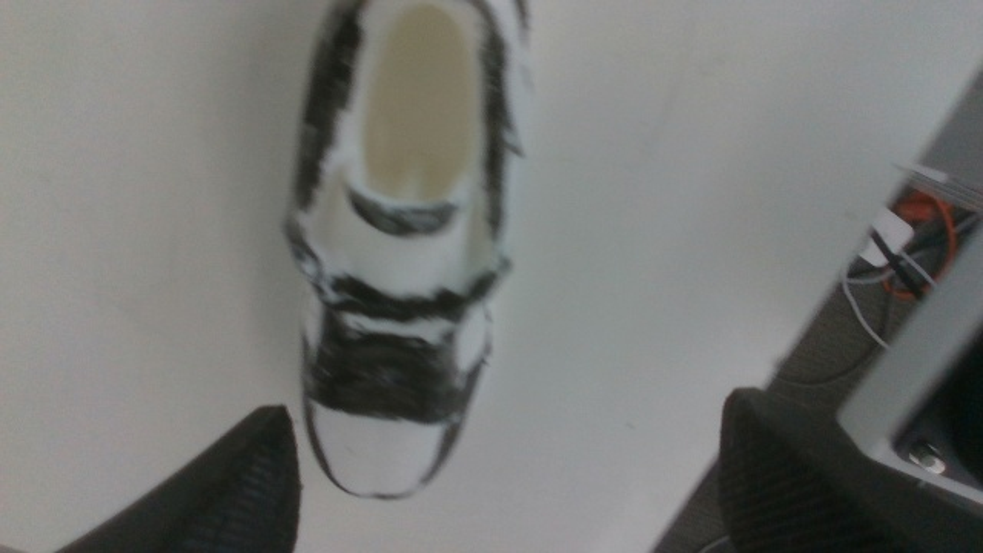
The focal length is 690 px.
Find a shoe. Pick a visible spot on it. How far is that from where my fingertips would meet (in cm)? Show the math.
Where the fingertips would meet: at (513, 457), depth ~ 11.9 cm
Shoe: at (397, 320), depth ~ 15.7 cm
Ahead = object depth - fingertip depth = 15.7 - 11.9 = 3.8 cm
Right of the fingertips ~ -2.5 cm
Down from the fingertips ~ -2.1 cm
Total distance = sqrt(ahead**2 + right**2 + down**2) = sqrt(3.8**2 + (-2.5)**2 + (-2.1)**2) = 5.0 cm
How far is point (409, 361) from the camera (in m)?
0.17
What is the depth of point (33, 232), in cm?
21.5
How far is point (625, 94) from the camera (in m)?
0.20
